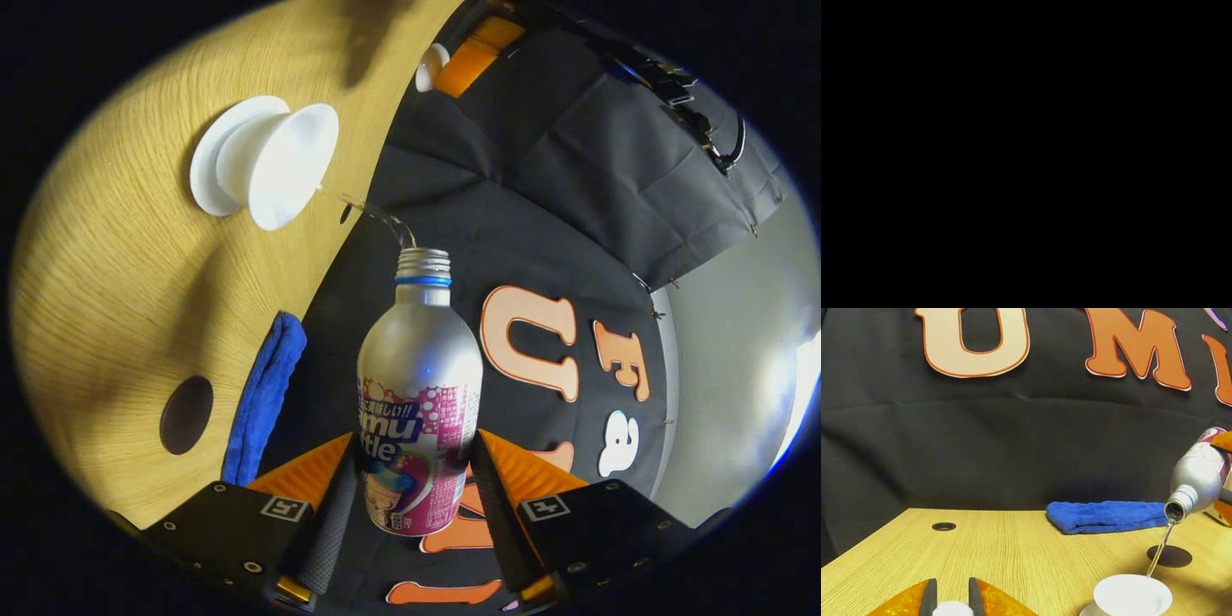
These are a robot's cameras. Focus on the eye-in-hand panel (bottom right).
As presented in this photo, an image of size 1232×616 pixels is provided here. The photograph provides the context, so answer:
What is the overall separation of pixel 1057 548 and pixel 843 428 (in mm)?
619

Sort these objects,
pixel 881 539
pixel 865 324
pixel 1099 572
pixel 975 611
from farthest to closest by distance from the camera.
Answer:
1. pixel 865 324
2. pixel 881 539
3. pixel 1099 572
4. pixel 975 611

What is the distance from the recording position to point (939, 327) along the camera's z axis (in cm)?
51.4

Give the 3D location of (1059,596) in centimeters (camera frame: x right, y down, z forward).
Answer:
(5.9, 19.3, 26.5)

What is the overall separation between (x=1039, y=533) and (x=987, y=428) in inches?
12.32

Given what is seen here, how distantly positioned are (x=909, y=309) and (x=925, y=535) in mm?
690

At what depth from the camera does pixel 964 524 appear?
53.2cm

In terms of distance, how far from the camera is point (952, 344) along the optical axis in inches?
20.84

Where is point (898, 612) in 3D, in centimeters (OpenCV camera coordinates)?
(-5.3, 8.0, 7.7)

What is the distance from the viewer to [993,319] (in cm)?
53.2

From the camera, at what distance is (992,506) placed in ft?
2.100

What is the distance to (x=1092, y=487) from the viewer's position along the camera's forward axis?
0.648m

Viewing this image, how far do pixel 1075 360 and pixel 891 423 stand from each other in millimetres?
518

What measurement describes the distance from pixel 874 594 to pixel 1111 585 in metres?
0.282

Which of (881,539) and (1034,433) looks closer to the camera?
(881,539)

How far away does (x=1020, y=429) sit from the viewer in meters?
0.598

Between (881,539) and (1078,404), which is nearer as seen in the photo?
(881,539)

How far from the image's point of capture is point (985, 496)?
62.7 cm

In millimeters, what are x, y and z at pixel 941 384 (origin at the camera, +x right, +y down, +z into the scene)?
(-201, -229, 545)

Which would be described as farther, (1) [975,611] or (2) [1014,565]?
(2) [1014,565]

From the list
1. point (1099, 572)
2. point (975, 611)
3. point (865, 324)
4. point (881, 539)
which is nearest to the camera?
point (975, 611)

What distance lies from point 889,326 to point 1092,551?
0.792 meters

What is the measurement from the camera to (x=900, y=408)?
536mm
